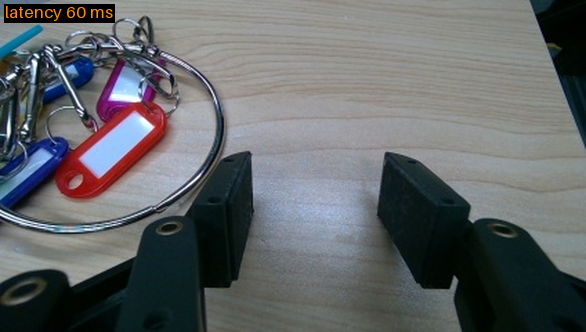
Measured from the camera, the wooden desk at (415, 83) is 5.6 inches away.
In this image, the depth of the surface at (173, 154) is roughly 4.8 inches.
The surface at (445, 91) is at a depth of 5.5 inches.
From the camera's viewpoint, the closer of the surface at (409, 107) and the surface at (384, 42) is the surface at (409, 107).
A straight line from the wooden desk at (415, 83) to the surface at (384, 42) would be 1.2 inches long.
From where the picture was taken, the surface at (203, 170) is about 4.6 inches away.
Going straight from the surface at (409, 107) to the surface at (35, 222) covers 6.0 inches.
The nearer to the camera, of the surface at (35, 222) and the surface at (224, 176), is the surface at (224, 176).
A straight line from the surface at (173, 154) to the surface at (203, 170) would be 0.7 inches long.
